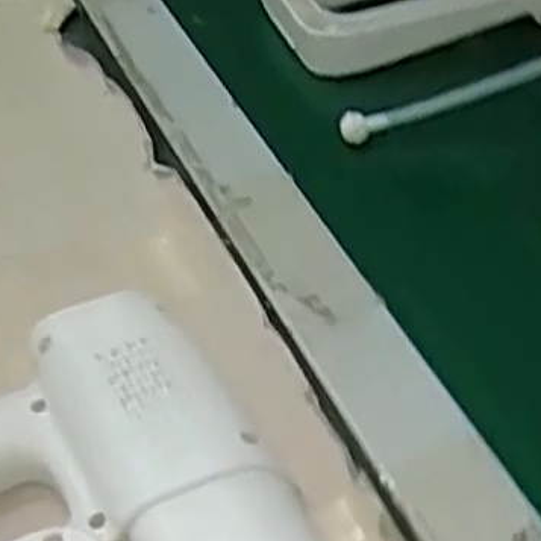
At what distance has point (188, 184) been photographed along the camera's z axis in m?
0.520

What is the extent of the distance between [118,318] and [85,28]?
21.7 cm

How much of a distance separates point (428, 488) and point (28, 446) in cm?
15.0

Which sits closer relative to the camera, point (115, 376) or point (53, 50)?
point (115, 376)

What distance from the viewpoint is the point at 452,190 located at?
584mm

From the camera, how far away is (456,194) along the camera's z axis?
0.587 metres

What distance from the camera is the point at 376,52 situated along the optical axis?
0.560 meters

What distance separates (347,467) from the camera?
40.5 cm

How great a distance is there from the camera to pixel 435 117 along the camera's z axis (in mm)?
534

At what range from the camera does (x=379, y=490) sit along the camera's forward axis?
1.290 ft

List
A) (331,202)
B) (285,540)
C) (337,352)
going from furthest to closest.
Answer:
1. (331,202)
2. (337,352)
3. (285,540)

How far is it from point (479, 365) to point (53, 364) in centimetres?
35.4

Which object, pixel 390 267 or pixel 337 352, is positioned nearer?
pixel 337 352

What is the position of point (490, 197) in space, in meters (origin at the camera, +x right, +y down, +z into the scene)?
(0.119, -0.039, 0.599)

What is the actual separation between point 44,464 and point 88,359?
0.043 metres

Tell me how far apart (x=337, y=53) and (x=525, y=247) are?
0.561 ft

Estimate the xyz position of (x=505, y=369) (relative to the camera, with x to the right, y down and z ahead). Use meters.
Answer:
(0.153, 0.064, 0.714)

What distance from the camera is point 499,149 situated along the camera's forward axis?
22.44 inches

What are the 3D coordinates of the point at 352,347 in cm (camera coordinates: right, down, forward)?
(3.3, 3.2, 45.0)

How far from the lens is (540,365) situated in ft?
2.351

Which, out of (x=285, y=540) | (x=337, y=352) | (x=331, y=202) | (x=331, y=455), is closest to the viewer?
(x=285, y=540)

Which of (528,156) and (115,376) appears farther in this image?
(528,156)

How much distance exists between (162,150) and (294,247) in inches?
3.12
